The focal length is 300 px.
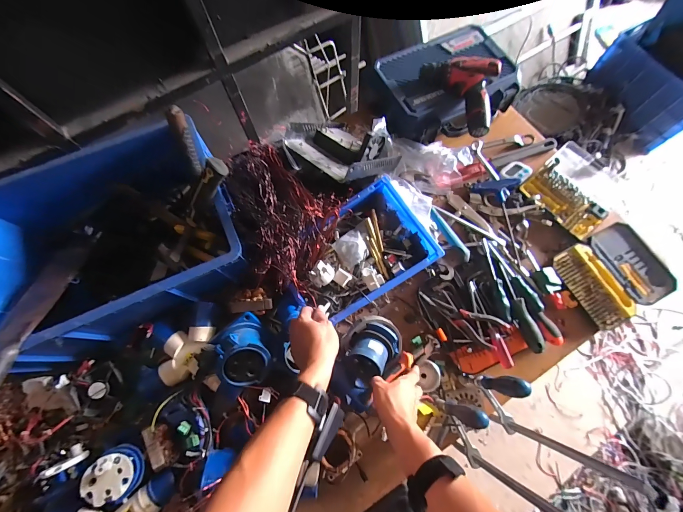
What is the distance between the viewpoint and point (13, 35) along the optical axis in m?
0.669

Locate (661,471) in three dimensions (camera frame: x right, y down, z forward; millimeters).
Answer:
(1300, 874, 1202)

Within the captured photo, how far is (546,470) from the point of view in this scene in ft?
3.907

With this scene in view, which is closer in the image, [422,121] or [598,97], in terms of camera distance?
[422,121]

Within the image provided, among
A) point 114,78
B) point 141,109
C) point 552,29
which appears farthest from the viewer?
point 552,29

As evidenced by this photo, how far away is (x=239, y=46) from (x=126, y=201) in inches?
17.59

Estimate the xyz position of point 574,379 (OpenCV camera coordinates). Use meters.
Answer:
(1.025, 0.542, 1.303)

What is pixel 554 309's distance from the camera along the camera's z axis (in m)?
0.671

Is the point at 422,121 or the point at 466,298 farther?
the point at 422,121

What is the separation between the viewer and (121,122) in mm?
646

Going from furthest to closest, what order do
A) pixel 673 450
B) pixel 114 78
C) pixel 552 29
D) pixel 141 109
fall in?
pixel 552 29, pixel 673 450, pixel 114 78, pixel 141 109

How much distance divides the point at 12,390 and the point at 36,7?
0.862 m

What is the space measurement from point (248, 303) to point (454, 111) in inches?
26.29

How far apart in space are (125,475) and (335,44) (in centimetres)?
129.7

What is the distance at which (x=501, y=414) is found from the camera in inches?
21.98

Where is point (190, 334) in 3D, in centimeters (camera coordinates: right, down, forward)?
(-30.1, 15.7, 59.1)

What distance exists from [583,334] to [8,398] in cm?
118.5

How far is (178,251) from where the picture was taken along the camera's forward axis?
2.125 ft

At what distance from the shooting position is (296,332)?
0.452m

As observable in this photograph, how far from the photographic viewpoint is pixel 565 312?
660 mm

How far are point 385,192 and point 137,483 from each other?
0.719m

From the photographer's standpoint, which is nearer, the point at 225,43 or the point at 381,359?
the point at 381,359

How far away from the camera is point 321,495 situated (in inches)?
22.97
